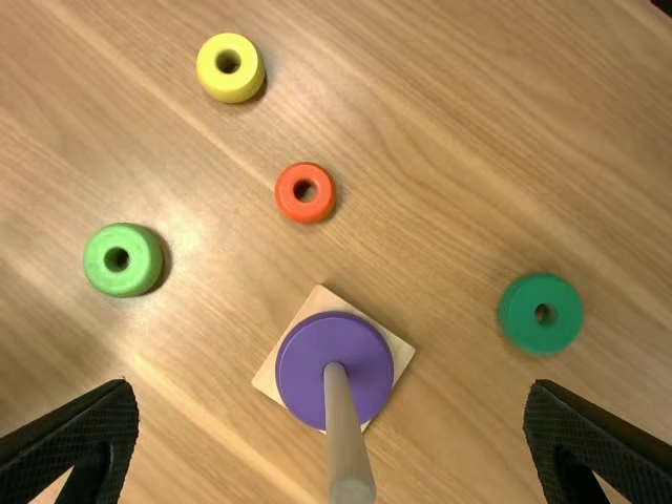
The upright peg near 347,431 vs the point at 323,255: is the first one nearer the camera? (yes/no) yes
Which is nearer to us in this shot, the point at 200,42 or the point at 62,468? point at 62,468
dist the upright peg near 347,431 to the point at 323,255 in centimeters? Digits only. 16.5
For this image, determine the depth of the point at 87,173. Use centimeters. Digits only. 30.3
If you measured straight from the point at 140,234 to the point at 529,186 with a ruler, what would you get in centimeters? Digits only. 28.7
